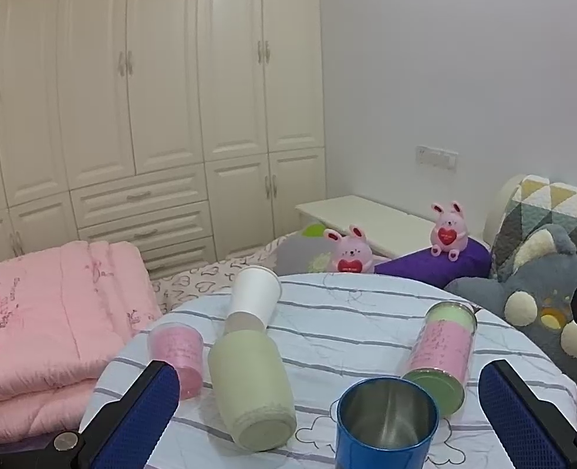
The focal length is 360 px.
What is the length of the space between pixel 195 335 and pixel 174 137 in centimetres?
169.9

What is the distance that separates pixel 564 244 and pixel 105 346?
115.7 centimetres

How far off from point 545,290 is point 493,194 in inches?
23.68

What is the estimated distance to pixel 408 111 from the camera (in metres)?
1.541

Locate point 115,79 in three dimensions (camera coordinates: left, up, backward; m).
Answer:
(0.929, 0.821, -1.636)

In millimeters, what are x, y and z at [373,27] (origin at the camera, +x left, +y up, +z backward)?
(-405, 1069, -1607)

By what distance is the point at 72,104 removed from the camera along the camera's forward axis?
61.78 inches

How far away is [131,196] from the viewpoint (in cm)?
184.6

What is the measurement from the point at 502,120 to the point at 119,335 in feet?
4.591

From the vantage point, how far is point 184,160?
1.929m

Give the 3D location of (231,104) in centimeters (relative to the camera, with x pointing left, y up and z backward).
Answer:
(33.4, 73.8, -195.5)

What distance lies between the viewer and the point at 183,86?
1.809 meters

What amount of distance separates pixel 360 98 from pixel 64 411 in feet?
6.164

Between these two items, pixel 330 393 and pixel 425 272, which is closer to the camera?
pixel 330 393

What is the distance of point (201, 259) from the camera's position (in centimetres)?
211.2

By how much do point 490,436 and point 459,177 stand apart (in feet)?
4.216

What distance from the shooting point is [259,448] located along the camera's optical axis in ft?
0.917

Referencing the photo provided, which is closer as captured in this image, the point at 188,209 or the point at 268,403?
the point at 268,403

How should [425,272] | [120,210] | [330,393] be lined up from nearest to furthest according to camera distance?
1. [330,393]
2. [425,272]
3. [120,210]

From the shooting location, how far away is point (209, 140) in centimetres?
196.3

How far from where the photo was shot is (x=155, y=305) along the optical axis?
1078 millimetres

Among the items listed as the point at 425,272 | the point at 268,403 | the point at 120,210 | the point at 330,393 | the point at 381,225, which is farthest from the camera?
the point at 120,210

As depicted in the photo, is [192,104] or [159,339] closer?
[159,339]
